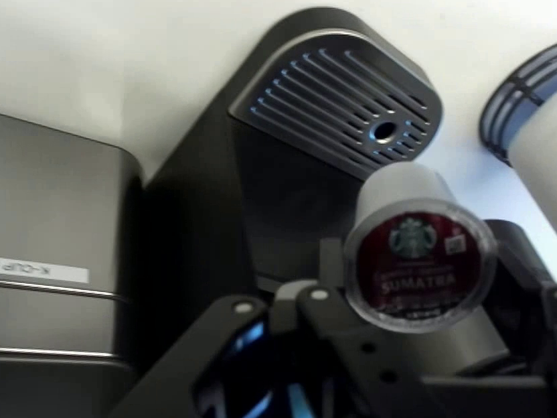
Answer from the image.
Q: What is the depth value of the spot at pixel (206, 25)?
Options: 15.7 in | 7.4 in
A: 15.7 in
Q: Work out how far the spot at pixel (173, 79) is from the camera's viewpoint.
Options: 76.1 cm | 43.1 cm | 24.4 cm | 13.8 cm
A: 43.1 cm
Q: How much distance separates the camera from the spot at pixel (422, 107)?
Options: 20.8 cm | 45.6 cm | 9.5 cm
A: 45.6 cm
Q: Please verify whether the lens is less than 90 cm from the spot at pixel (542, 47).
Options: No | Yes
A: Yes
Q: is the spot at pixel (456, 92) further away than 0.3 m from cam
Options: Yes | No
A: Yes
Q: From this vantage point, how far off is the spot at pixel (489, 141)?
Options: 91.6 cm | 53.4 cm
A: 53.4 cm
